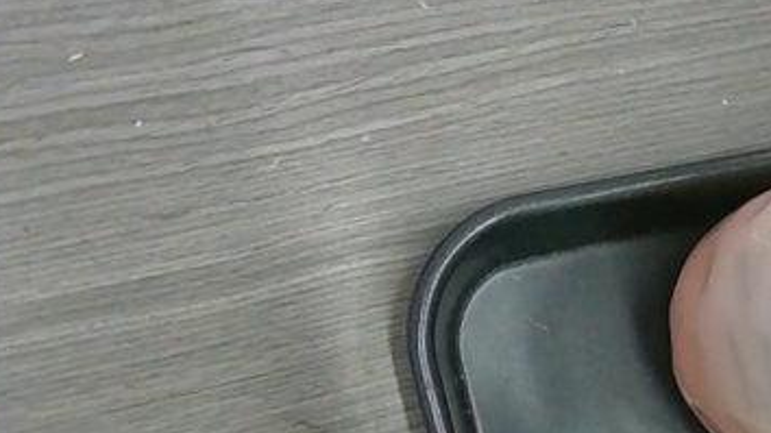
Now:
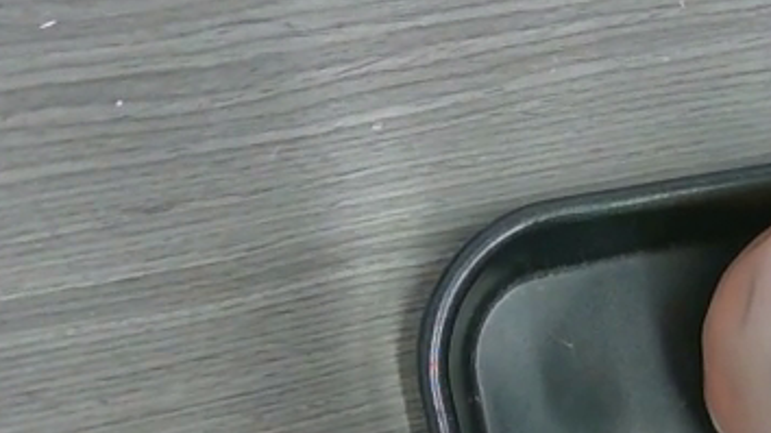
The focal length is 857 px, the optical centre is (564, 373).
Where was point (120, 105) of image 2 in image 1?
[139, 125]
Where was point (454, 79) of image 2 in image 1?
[432, 94]
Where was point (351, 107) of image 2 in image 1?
[342, 121]
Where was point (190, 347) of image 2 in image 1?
[205, 336]
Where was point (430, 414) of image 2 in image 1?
[421, 391]
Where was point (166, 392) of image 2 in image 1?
[185, 377]
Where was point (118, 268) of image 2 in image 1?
[140, 268]
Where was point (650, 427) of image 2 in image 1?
[619, 400]
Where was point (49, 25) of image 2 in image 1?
[76, 57]
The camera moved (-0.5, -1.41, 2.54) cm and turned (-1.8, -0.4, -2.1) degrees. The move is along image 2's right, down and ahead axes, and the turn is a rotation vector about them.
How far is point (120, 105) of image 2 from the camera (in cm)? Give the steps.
Match in image 1: (139, 125)
Lens distortion: small
Corrected for the turn = (139, 125) rotated by (1.8, 0.4, 2.1) degrees = (152, 81)
Shift in x = 152 - 120 = 32 px
Pixels from centre = 152 - 564 = -412 px
Depth = (focal length · move right - pixels from centre · move ahead) / shift = (857 · (-0.5) - (-412) · 2.54) / 32 = (-428.5 - (-1046.48)) / 32 = 617.98 / 32 = 19.3 cm
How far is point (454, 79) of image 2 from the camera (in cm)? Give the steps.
Match in image 1: (432, 94)
Lens distortion: small
Corrected for the turn = (432, 94) rotated by (1.8, 0.4, 2.1) degrees = (448, 60)
Shift in y = 60 - 79 = -19 px
Pixels from centre = 60 - 373 = -313 px
Depth = (focal length · move down - pixels from centre · move ahead) / shift = (857 · (-1.41) - (-313) · 2.54) / (-19) = (-1208.37 - (-795.02)) / (-19) = -413.35 / (-19) = 21.8 cm
